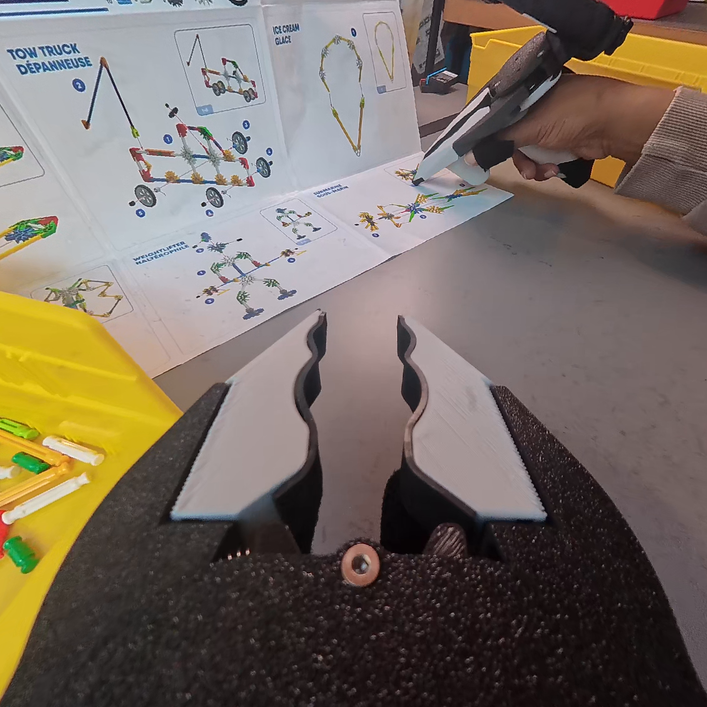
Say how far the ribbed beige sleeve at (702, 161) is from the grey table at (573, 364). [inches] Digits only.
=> 7.5
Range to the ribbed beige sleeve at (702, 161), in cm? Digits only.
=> 24.0
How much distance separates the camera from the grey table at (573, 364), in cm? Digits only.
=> 22.0
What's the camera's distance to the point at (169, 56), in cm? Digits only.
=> 25.1
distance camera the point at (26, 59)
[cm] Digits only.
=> 21.0
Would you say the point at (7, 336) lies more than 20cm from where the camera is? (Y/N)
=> N.
